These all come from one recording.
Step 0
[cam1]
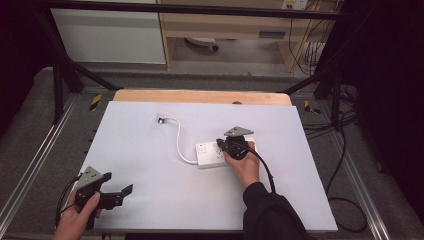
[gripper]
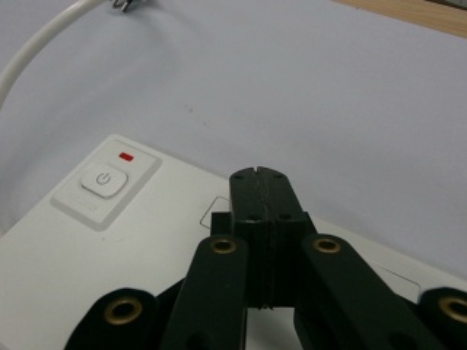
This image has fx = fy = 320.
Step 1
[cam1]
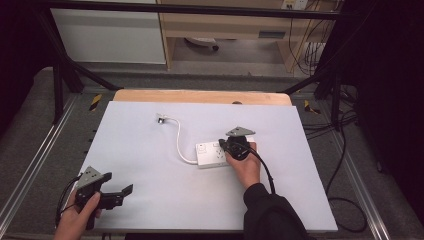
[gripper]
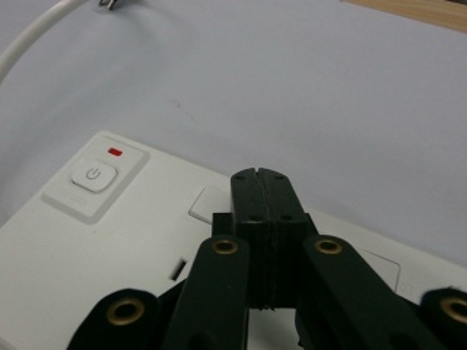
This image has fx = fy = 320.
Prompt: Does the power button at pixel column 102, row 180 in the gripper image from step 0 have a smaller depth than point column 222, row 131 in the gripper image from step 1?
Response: yes

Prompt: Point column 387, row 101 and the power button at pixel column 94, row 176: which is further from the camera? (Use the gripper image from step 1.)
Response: point column 387, row 101

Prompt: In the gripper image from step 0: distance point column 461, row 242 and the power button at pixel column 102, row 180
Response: 15.1 centimeters

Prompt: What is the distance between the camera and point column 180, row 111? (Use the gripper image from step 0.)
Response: 18.9 centimeters

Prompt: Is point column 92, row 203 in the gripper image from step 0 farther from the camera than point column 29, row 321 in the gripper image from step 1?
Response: yes

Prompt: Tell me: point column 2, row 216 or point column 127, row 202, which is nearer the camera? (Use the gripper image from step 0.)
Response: point column 127, row 202

